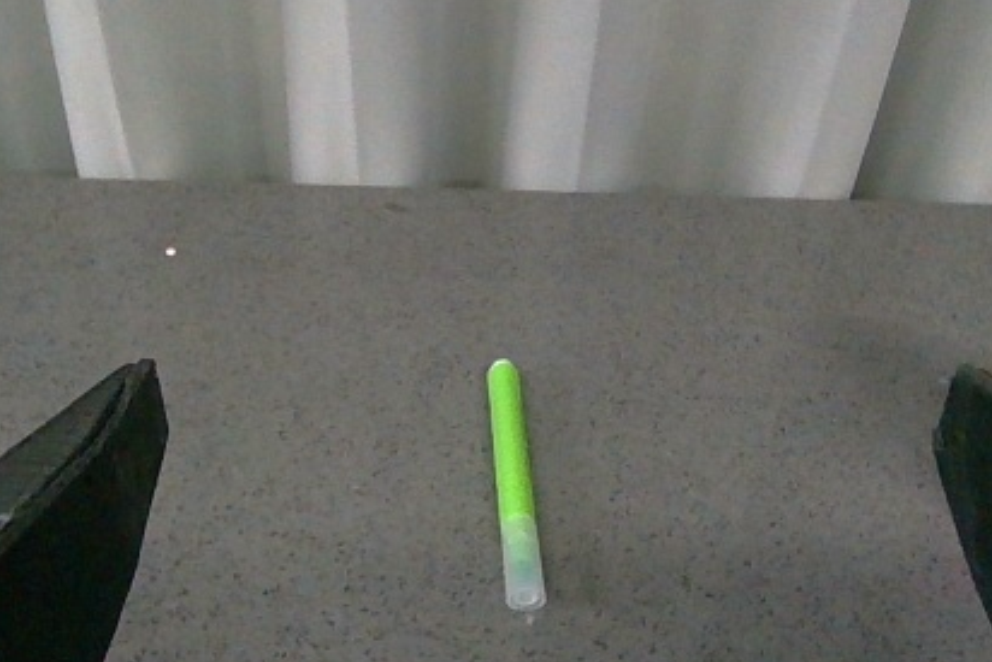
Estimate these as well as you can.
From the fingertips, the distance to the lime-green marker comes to 350 millimetres.
